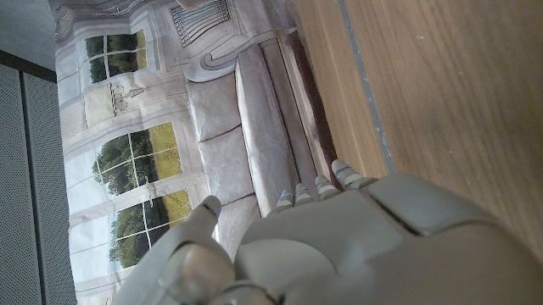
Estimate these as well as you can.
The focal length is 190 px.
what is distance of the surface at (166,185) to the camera Roughly 54.4 cm.
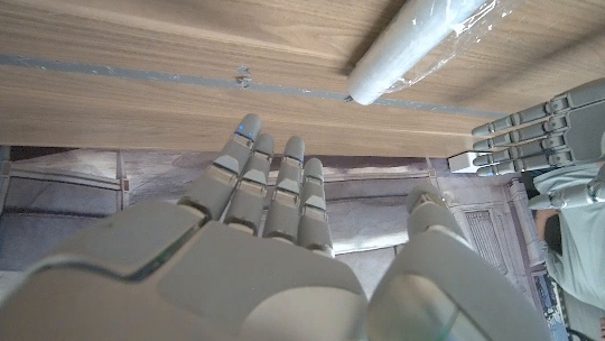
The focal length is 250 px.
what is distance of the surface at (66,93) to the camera Roughly 32.8 cm.
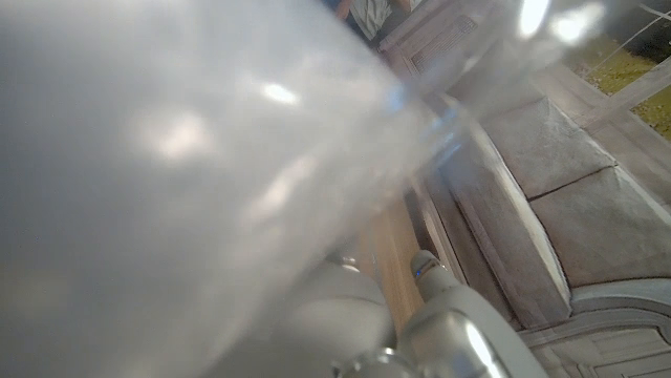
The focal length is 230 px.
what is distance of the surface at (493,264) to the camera Roughly 45.4 cm.
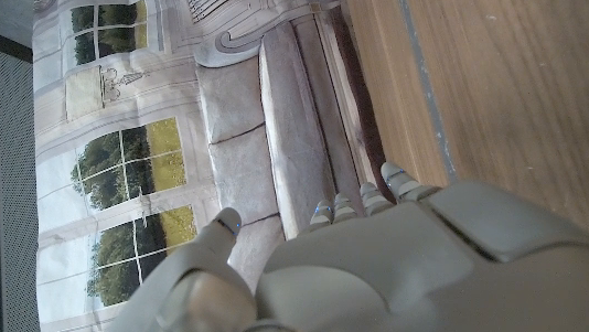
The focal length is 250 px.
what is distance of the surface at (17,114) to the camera Roughly 113.2 cm.
